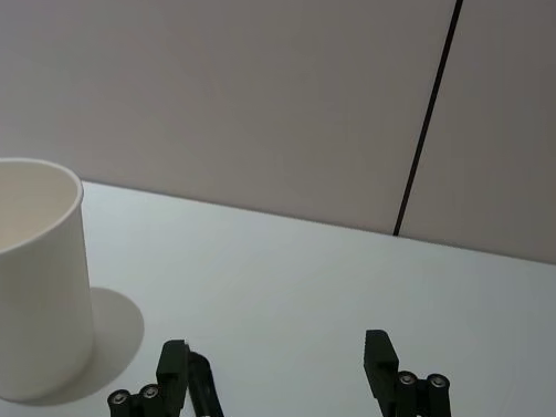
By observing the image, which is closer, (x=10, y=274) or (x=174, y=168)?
(x=10, y=274)

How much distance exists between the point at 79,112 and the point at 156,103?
80mm

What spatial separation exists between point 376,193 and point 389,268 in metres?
0.064

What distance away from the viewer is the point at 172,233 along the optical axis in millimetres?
377

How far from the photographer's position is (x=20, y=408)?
0.243m

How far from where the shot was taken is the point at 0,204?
24.1 cm

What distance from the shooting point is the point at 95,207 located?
0.405m

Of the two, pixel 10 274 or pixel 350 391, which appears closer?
pixel 10 274

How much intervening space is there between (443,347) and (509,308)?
7.6cm

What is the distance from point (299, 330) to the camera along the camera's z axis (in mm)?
302

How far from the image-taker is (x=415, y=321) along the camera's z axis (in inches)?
12.59

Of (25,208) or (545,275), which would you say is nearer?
(25,208)

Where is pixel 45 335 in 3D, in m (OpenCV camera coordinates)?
(-0.120, 0.066, 0.218)

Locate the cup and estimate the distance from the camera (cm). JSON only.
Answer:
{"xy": [9, 277], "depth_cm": 18.7}

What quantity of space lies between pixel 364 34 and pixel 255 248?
0.184 metres

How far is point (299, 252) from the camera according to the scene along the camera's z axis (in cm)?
36.5

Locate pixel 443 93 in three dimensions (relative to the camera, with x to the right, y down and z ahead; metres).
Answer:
(0.119, -0.083, 0.318)

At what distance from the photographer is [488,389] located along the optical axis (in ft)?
0.917
